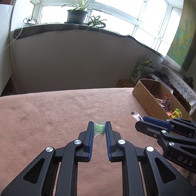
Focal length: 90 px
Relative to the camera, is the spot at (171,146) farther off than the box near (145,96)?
No
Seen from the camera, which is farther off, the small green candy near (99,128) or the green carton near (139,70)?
The green carton
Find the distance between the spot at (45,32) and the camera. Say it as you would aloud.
Thirty-nine centimetres
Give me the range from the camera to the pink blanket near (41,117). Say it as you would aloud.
Eighteen centimetres
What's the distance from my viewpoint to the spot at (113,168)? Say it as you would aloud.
Fourteen centimetres
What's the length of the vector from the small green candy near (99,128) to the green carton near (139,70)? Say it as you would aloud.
Eighty-nine centimetres
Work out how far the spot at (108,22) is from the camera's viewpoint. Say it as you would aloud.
One hundred nine centimetres
